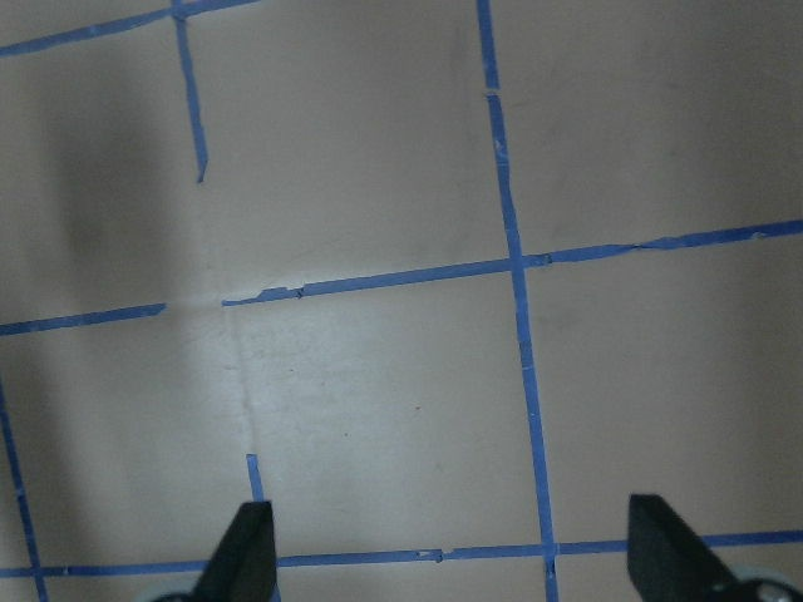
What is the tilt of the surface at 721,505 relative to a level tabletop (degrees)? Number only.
0

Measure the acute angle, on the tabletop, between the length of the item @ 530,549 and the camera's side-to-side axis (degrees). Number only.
7

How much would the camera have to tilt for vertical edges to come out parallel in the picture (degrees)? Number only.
79

